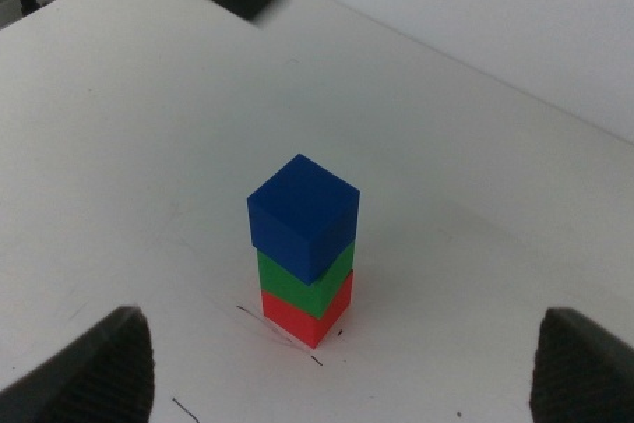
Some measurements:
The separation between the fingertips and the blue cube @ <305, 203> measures 264 mm.
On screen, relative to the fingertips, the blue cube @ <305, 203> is higher.
